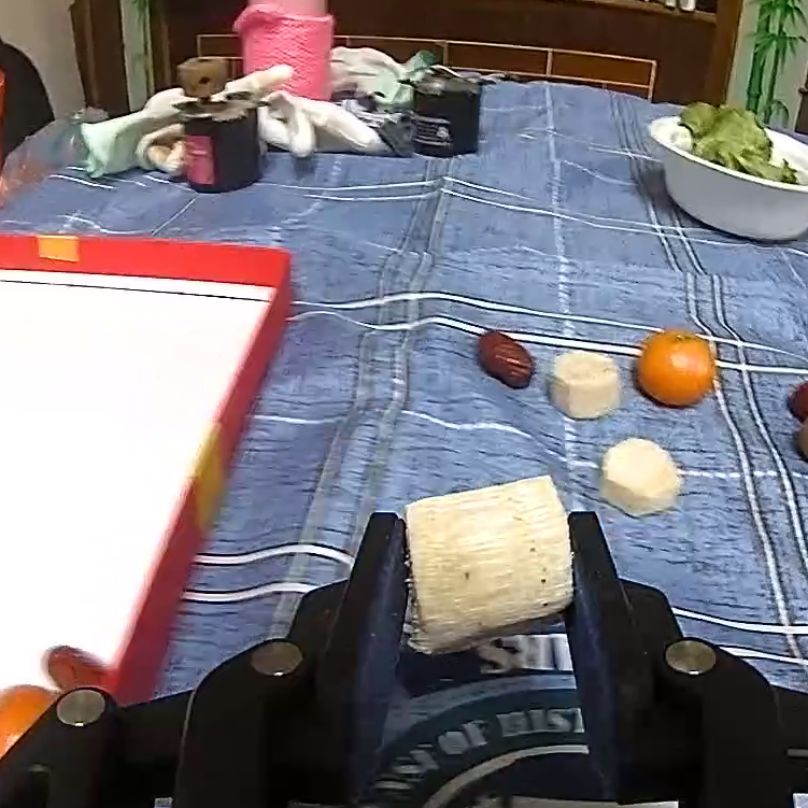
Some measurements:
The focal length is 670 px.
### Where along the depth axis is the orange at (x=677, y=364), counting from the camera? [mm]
Around 261 millimetres.

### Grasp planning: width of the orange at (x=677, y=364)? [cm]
About 3.3 centimetres.

